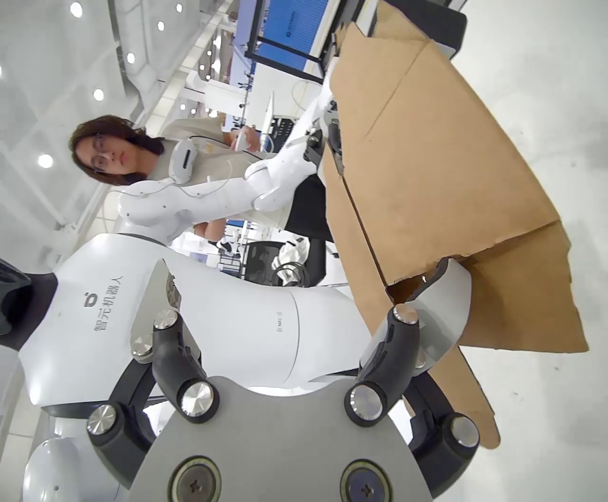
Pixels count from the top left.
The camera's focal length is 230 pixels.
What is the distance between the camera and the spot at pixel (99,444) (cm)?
Roughly 5.7 centimeters from the viewpoint.
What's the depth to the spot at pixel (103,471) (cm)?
The depth is 28.4 centimeters.
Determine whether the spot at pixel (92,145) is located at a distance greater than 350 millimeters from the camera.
Yes.
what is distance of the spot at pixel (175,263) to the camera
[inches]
Approximately 15.4 inches.
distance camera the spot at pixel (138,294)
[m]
The spot at pixel (138,294) sits about 0.324 meters away.
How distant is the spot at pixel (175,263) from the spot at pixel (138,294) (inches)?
My estimate is 3.1 inches.
